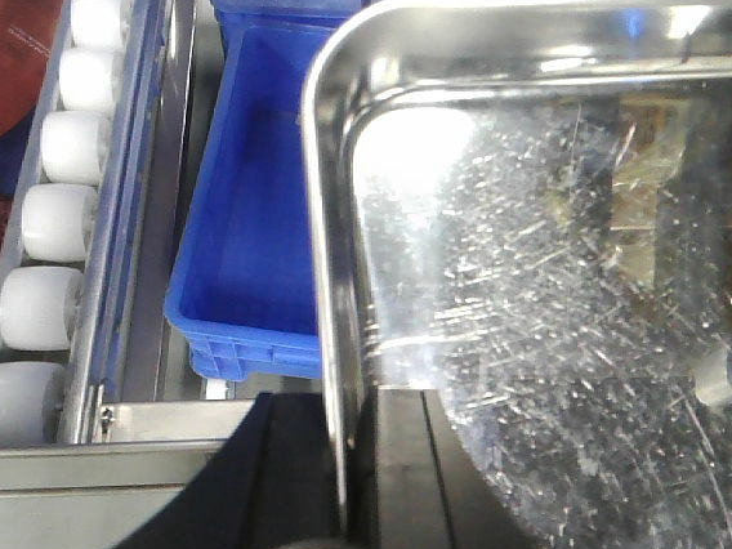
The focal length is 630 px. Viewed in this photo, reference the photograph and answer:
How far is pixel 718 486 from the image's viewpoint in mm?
174

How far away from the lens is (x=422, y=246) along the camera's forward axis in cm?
16.5

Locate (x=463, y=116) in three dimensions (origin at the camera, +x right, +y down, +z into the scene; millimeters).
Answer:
(28, -46, 187)

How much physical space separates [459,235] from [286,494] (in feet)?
0.311

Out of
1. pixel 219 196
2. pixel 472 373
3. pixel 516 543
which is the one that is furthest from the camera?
pixel 219 196

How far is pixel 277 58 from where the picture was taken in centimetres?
82.9

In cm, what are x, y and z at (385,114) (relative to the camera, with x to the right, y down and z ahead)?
(0.6, -4.7, 18.5)

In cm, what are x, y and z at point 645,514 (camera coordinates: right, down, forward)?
(6.7, 5.8, 16.2)

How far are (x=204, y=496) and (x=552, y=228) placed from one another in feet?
0.398

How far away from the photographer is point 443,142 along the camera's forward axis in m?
0.180

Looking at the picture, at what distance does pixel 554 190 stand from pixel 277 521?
12.6cm

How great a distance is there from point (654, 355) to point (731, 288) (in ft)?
0.136

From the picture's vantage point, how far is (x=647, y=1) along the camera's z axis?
7.06 inches

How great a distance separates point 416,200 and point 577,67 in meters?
0.071

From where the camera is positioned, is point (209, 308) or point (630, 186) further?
point (209, 308)

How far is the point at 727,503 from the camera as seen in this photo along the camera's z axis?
0.573 ft

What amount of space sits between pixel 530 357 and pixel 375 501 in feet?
0.289

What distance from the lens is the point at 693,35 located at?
19.4 centimetres

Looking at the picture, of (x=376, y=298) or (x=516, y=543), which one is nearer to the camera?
(x=516, y=543)

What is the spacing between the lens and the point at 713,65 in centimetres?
20.4

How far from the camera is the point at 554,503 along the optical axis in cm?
15.5

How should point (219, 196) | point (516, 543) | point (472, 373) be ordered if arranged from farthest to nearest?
point (219, 196)
point (472, 373)
point (516, 543)

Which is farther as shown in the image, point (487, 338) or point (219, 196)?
point (219, 196)
